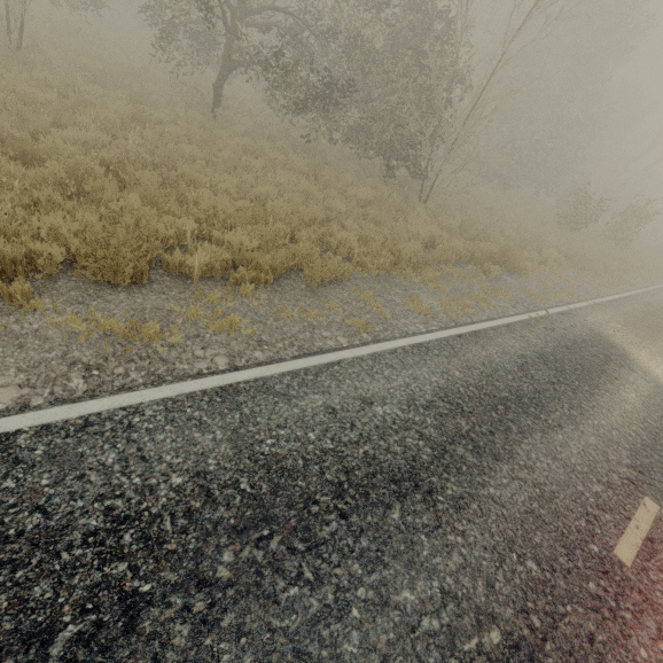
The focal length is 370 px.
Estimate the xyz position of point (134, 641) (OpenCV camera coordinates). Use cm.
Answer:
(-115, 181, 205)

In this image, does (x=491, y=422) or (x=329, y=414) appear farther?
(x=491, y=422)

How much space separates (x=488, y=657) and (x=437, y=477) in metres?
1.49

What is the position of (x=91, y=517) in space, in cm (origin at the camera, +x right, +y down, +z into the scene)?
(-169, 131, 249)

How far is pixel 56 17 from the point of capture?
71.8 ft

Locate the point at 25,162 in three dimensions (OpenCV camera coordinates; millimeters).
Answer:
(-5545, -3055, 6646)

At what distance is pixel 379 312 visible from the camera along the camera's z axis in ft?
22.6

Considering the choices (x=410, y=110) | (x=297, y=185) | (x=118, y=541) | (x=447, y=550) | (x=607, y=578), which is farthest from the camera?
(x=410, y=110)

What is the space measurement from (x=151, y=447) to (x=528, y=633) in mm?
3406

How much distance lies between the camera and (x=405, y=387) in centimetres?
500

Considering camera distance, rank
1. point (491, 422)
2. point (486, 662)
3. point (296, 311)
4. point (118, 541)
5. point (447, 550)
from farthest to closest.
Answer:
point (296, 311)
point (491, 422)
point (447, 550)
point (486, 662)
point (118, 541)

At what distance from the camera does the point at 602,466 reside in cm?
501

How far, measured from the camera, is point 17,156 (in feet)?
21.8

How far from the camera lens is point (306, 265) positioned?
667 cm

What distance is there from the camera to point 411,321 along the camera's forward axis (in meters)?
7.06

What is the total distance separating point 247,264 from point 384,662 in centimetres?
537

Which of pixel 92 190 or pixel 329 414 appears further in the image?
pixel 92 190

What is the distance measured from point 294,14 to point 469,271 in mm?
11664

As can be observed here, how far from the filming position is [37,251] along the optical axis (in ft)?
14.8

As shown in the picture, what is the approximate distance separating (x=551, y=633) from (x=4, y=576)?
12.9ft

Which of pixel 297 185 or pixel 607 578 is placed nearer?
pixel 607 578

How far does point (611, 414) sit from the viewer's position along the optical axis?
630cm

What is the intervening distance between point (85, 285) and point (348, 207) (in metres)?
7.89
